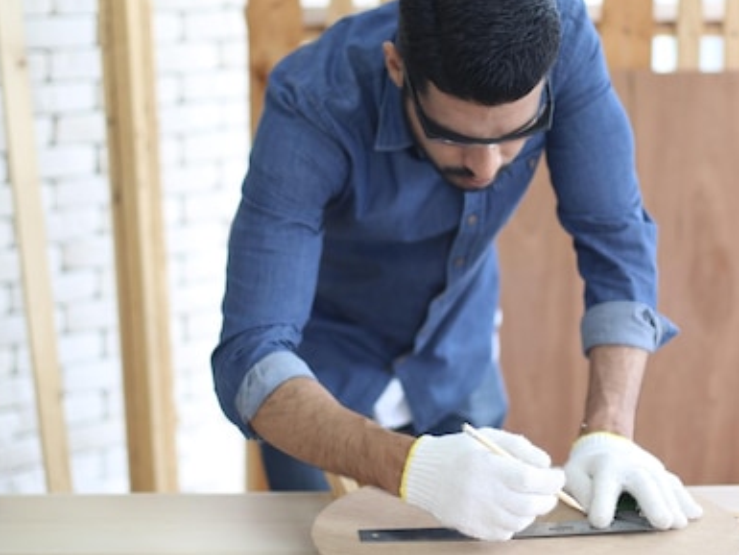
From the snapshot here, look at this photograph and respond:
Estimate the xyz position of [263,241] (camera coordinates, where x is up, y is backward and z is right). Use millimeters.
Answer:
(51, -2015, -148)

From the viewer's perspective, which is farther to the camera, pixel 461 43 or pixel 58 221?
pixel 58 221

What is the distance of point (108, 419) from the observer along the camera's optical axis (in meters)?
4.06

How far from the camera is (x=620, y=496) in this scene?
1.84 meters

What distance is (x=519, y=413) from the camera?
3.13m

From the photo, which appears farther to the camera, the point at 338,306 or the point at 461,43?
the point at 338,306

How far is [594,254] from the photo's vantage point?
7.46 ft

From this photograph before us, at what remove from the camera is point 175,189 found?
4.16m

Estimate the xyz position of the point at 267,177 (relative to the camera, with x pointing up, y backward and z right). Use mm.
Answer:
(142, -2041, -145)

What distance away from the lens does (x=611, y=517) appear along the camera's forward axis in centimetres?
175

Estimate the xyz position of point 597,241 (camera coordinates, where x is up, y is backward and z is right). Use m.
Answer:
(0.06, -2.26, 0.36)

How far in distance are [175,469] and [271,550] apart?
4.57 ft

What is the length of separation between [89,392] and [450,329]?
1.79 m

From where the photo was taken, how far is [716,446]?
313 cm

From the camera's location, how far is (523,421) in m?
3.13

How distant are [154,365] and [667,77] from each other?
1269 mm

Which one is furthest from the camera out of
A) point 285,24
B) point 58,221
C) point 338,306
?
point 58,221

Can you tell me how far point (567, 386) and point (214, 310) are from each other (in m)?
1.47

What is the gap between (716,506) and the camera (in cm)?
184

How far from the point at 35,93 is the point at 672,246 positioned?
5.75 feet

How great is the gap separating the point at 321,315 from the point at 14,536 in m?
0.77

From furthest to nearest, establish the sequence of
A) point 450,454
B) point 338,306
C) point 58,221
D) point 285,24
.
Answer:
point 58,221 → point 285,24 → point 338,306 → point 450,454

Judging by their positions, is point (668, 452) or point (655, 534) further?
point (668, 452)
